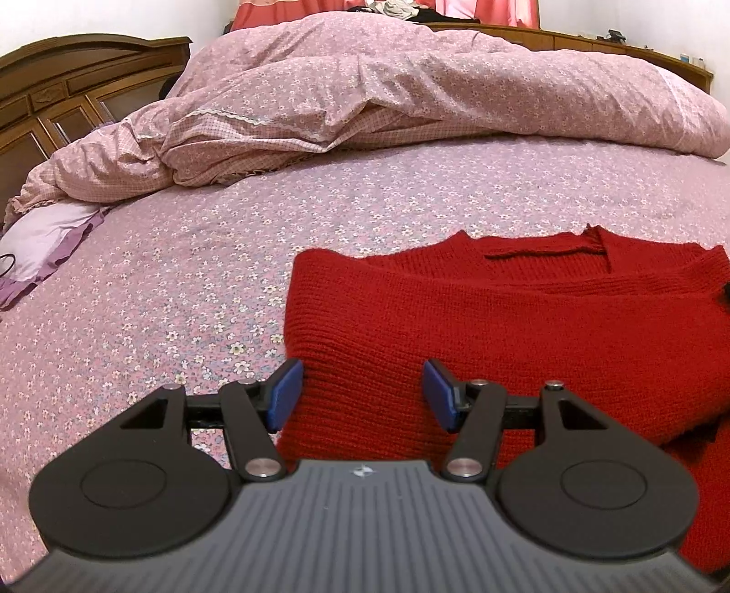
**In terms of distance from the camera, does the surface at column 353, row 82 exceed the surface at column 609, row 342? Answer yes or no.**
yes

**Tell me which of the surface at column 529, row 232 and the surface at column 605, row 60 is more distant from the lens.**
The surface at column 605, row 60 is farther.

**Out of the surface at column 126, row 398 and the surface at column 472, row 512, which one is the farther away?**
The surface at column 126, row 398 is further.

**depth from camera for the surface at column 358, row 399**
Looks like 132 millimeters.

